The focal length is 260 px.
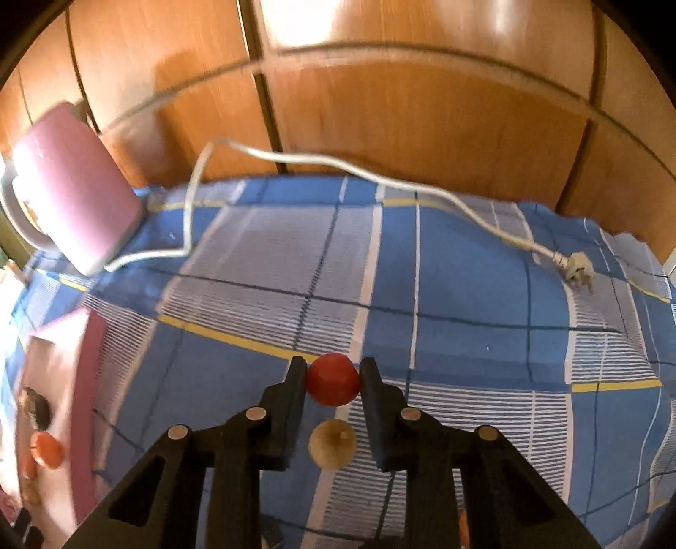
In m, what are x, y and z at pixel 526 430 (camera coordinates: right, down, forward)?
(0.127, 0.089, 0.117)

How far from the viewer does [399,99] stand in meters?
0.21

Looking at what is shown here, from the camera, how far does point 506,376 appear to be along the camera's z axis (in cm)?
14.1

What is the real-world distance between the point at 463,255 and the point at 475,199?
119 mm

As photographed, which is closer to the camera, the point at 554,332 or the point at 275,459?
the point at 275,459

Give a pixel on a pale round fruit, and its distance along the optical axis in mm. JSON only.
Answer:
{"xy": [332, 443], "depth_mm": 118}

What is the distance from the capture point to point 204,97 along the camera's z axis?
23.1cm

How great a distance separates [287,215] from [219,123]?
0.18 metres

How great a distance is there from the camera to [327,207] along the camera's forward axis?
24.7 cm

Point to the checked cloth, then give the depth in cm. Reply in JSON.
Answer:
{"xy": [464, 270], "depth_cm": 18.3}

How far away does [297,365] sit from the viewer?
0.11 meters

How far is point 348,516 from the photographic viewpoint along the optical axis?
10.6 cm

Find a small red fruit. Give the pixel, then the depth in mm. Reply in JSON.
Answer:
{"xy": [333, 379], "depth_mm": 106}

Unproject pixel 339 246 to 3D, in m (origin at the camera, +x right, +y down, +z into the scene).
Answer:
(0.006, -0.041, 0.219)

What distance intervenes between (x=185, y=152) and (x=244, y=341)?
1.046ft

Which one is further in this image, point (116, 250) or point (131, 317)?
point (116, 250)

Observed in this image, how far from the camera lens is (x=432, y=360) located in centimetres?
15.7

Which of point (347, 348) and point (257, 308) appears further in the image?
point (257, 308)

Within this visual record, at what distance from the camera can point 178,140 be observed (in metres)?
0.28

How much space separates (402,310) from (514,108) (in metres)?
0.25
